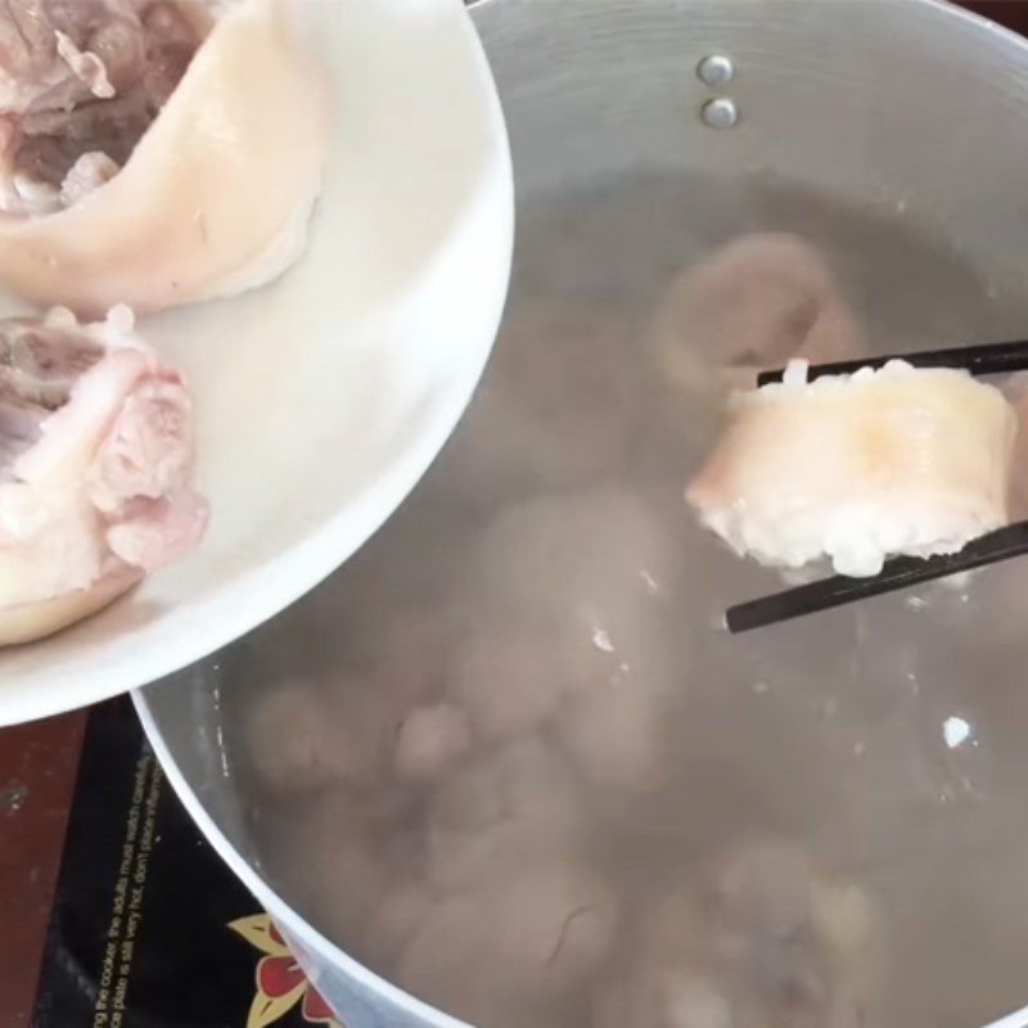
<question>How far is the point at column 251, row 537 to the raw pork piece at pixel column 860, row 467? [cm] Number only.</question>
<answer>13.5</answer>
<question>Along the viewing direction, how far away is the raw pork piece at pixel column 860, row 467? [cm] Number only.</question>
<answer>45.5</answer>
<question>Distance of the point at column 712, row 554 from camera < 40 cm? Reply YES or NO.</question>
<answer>NO.</answer>
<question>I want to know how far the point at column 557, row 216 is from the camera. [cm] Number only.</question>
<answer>57.9</answer>
